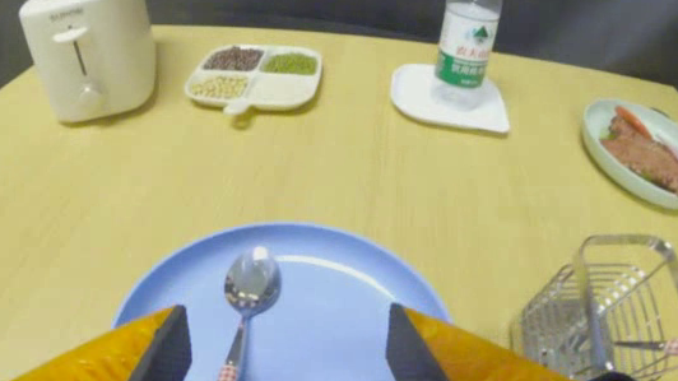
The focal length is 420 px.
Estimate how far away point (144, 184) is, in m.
0.37
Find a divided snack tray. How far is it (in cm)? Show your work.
Location: (228, 88)
Endpoints: (187, 79), (319, 79)
Apparent size = 319 - 187 = 132 px
Real size: about 16.0 cm
Depth = focal length * real size / apparent size = 420 * 16.0 / 132 = 50.9 cm
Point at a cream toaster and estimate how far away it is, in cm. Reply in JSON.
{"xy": [87, 31], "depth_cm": 37.4}
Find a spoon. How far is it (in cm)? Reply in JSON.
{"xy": [251, 277], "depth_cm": 27.4}
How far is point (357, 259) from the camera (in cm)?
28.8
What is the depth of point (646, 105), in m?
0.49
